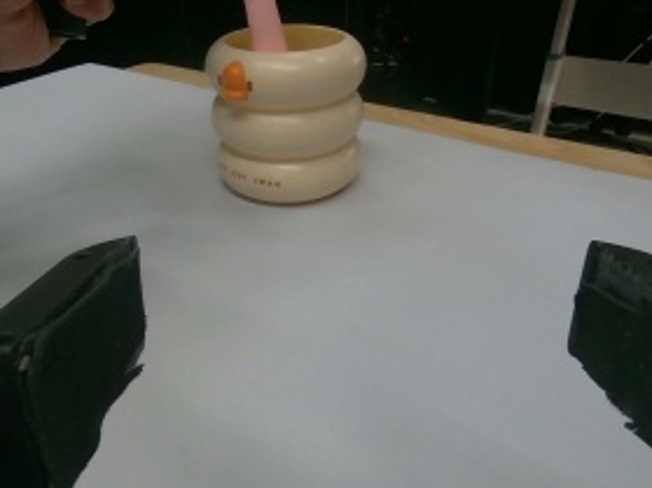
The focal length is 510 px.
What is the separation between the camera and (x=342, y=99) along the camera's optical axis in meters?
0.316

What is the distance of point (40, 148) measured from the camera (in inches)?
16.61

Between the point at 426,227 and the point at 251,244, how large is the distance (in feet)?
0.357

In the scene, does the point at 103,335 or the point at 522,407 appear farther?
the point at 522,407

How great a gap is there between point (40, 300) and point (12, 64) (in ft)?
0.726

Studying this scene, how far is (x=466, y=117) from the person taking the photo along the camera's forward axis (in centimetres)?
183.7

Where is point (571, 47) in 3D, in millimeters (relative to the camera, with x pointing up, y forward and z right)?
(673, 1757, 839)

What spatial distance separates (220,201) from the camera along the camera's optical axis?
0.345 metres

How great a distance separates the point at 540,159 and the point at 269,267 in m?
0.242

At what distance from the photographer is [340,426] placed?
0.658 ft

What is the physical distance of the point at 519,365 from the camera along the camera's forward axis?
0.226 metres

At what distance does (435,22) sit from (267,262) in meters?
1.907

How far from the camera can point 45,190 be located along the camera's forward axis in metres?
0.360

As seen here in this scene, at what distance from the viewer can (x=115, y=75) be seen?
0.599 meters

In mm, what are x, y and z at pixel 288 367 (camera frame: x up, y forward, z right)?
(-55, 225, -17)

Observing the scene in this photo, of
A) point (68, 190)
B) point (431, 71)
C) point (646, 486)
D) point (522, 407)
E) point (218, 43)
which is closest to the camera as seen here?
point (646, 486)

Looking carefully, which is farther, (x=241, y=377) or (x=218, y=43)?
(x=218, y=43)

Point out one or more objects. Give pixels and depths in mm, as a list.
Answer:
- cream holder (288,117): 305 mm
